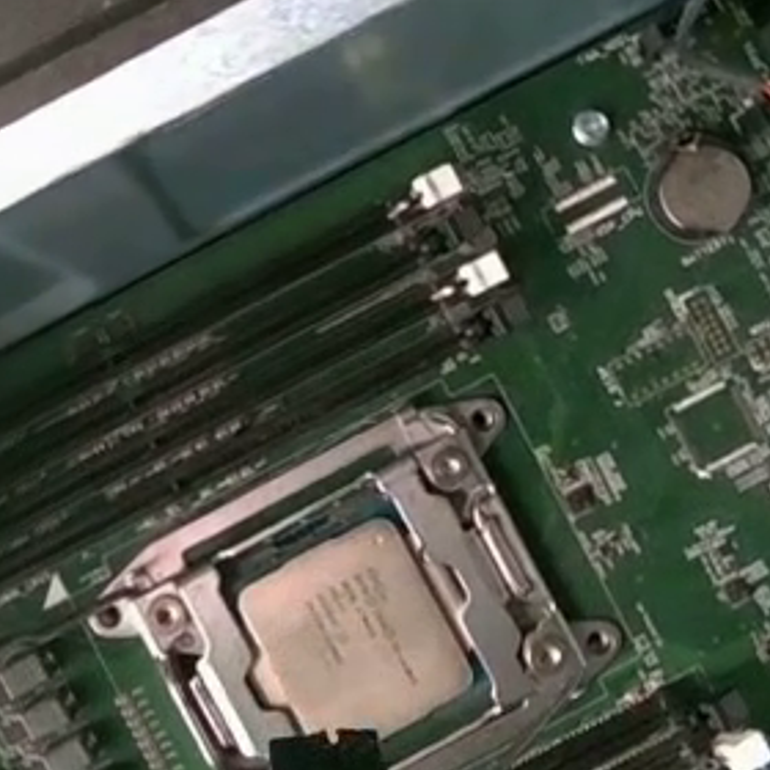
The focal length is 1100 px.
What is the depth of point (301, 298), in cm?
24.2
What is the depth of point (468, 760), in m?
0.240
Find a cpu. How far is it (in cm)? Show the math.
Pixel: (350, 622)
Endpoints: (260, 694), (436, 593)
Apparent size = sqrt((436 - 260)**2 + (694 - 593)**2) = 203 px
Real size ~ 4.4 cm
Distance from the camera = focal length * real size / apparent size = 1100 * 4.4 / 203 = 23.8 cm
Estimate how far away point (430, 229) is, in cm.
24.0
